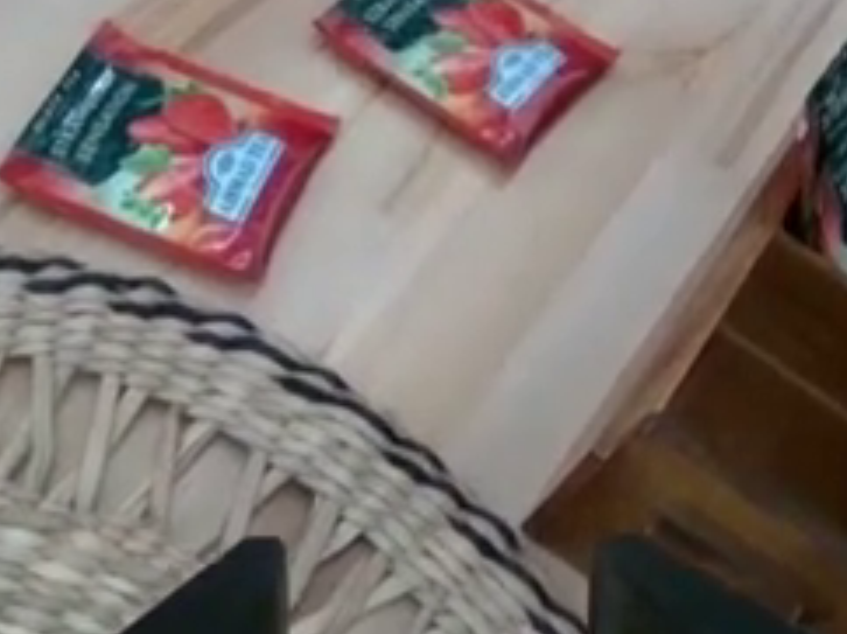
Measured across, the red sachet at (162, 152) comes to 2.9 inches.
